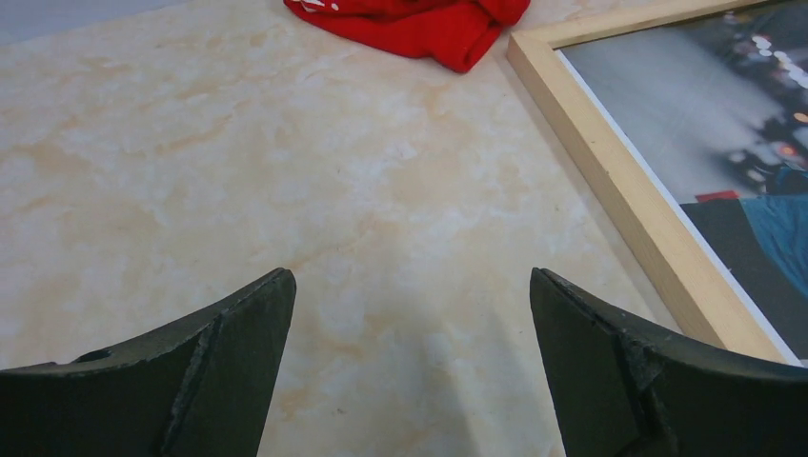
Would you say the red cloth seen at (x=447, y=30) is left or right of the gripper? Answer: right
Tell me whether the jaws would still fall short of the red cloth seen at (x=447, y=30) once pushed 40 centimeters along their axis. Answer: No.
